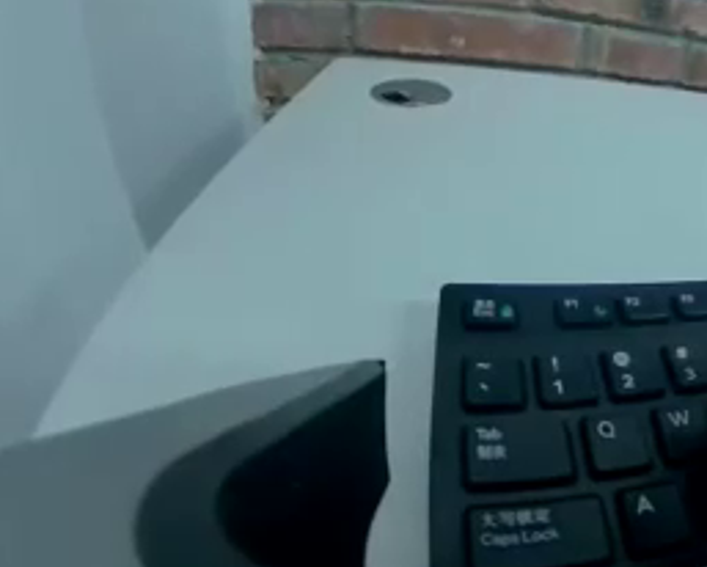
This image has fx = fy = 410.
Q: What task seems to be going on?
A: The gripper seems to be moving over a desk near a keyboard, but the exact task isn't clear.
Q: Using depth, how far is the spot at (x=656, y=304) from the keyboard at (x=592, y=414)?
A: approximately 4.6 cm
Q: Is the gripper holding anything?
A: No, nothing can be seen held in the gripper.
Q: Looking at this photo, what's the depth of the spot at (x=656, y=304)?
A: approximately 10.9 cm
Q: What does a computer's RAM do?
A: RAM temporarily holds the data and programs that the computer is currently using.
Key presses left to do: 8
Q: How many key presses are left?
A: 8 key presses
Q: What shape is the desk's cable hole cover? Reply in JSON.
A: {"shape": "round"}
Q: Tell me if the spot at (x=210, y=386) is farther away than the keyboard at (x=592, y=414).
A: yes
